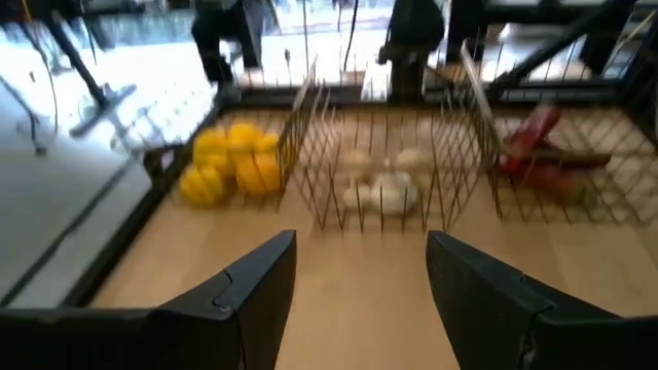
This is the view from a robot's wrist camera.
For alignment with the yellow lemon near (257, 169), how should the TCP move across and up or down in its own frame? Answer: left 11.2 cm / down 7.4 cm
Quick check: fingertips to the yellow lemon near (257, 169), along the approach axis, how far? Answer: 33.4 cm
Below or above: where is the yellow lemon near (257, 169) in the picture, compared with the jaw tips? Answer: above
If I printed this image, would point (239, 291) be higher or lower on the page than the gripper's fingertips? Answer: lower
